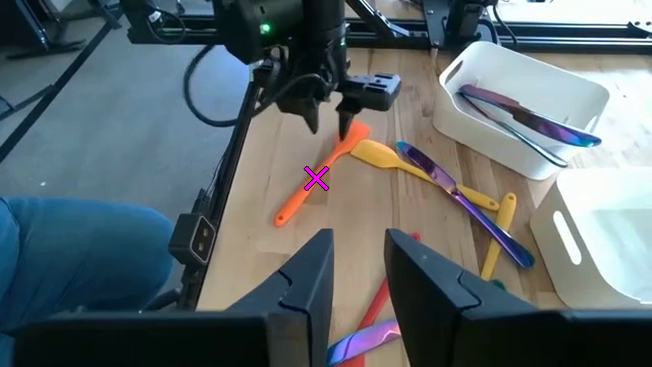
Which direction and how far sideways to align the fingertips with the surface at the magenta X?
left: 33 mm
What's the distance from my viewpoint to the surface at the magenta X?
about 452 mm
